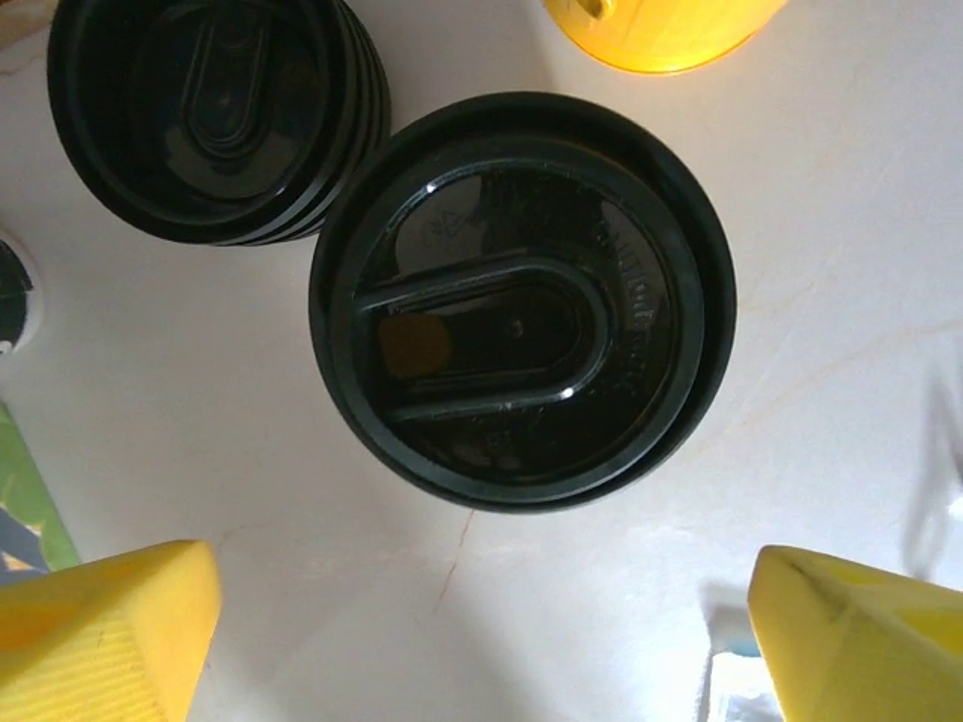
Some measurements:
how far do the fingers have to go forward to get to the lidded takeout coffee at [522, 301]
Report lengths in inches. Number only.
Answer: 1.5
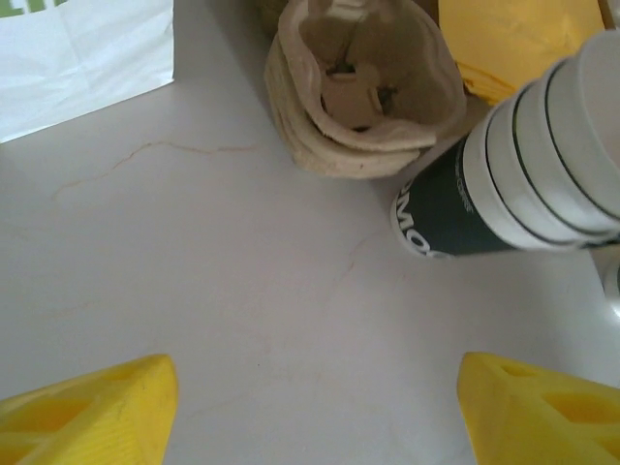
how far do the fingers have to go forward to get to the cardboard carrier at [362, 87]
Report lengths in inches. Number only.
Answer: 8.2
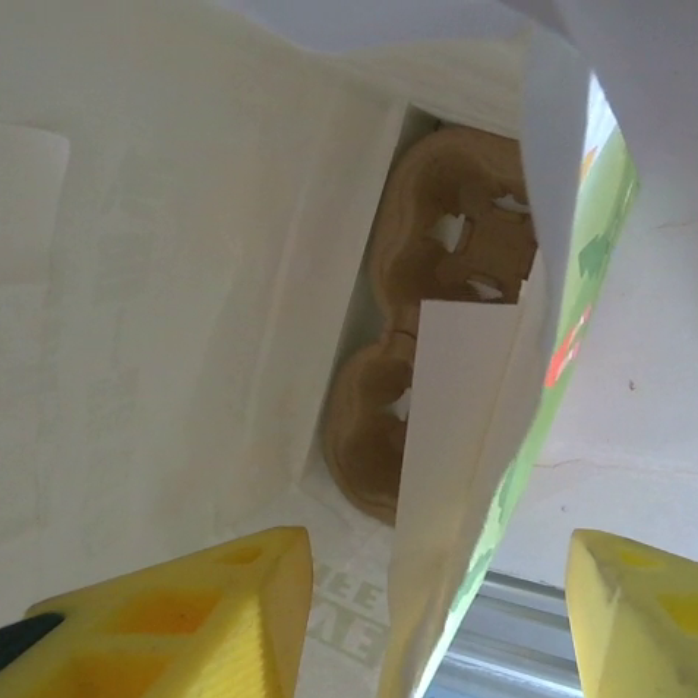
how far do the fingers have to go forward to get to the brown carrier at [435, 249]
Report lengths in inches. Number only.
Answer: 9.4
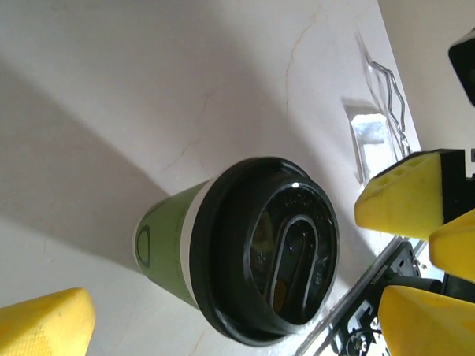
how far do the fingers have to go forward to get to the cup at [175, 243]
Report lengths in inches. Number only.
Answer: 2.0
